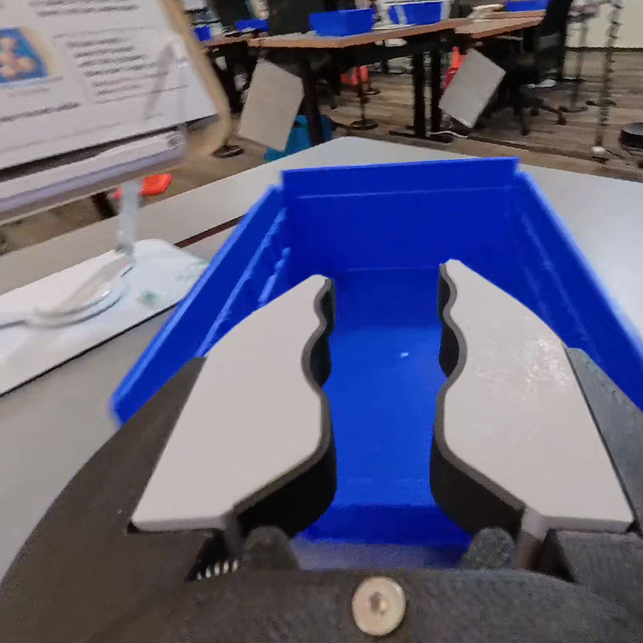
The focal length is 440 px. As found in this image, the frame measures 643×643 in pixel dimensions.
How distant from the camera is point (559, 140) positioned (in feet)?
9.204

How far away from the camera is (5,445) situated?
1.077 feet

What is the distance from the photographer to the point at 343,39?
6.768 ft

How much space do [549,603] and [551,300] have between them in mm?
248

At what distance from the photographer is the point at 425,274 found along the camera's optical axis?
41.3 centimetres

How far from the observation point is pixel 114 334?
0.409 meters

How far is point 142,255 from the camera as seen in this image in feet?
1.731

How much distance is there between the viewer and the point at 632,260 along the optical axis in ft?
1.244

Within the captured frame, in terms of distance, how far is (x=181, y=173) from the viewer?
322.0 cm

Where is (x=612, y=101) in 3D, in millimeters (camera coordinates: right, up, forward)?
(2577, 1956, 3439)

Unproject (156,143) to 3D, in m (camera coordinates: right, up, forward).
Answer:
(-0.123, 0.140, 0.357)

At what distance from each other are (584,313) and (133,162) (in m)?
0.335

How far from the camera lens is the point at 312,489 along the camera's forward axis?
0.245 feet

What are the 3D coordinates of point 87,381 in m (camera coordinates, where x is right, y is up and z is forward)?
(-0.173, -0.044, 0.369)
